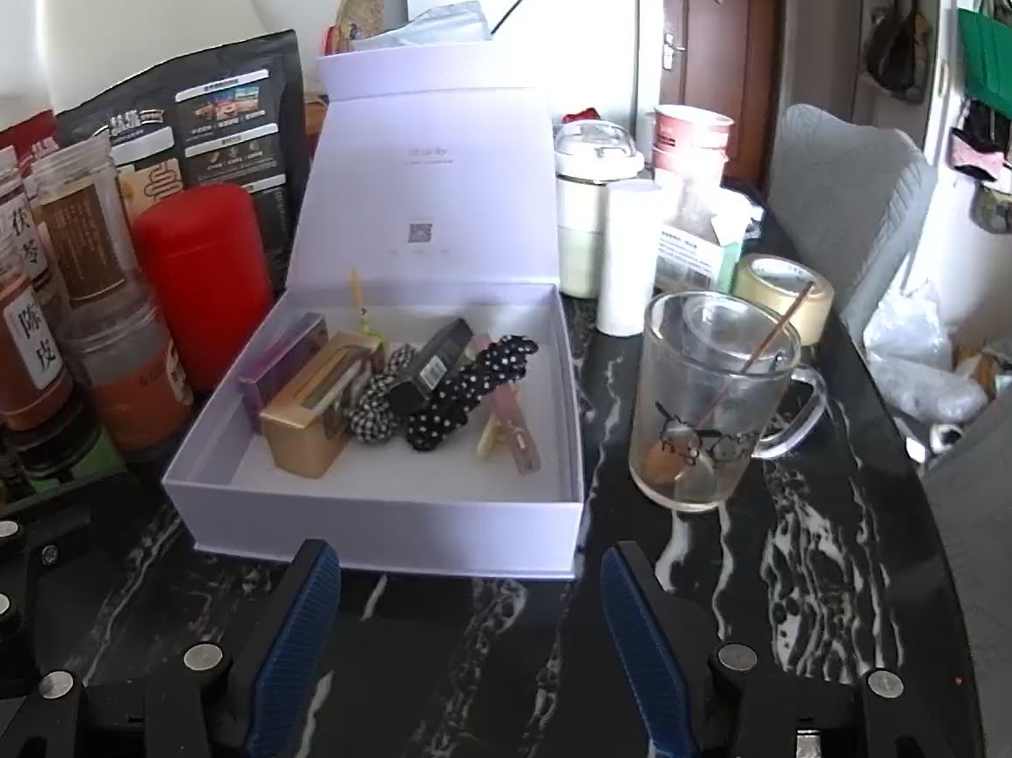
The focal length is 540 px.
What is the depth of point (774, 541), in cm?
27.6
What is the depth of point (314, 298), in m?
0.423
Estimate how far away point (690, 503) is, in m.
0.291
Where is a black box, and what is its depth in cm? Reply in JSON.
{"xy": [434, 356], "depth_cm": 35.5}
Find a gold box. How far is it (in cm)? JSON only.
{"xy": [307, 422], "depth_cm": 30.4}
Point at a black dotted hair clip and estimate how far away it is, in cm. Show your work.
Location: (470, 387)
Edge pixels: (407, 440), (531, 340)
Size in the image = sqrt((531 - 407)^2 + (440 - 340)^2) = 159 px
True size ≈ 10.0 cm
Distance from the camera = focal length * true size / size in the image = 540 * 10.0 / 159 = 34.0 cm
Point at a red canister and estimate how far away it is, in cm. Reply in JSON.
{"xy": [203, 278], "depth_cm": 34.4}
